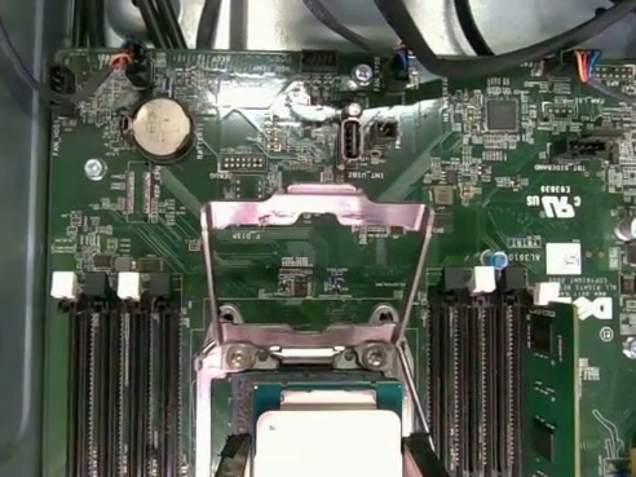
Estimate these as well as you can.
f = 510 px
camera to the surface at (x=593, y=446) distance pls
Answer in inches. A rough figure will do.

7 inches.

camera to the surface at (x=529, y=120) distance pls
Answer in inches. A rough figure will do.

8 inches.

camera to the surface at (x=250, y=466) distance pls
Answer in inches. A rough figure will do.

6 inches.

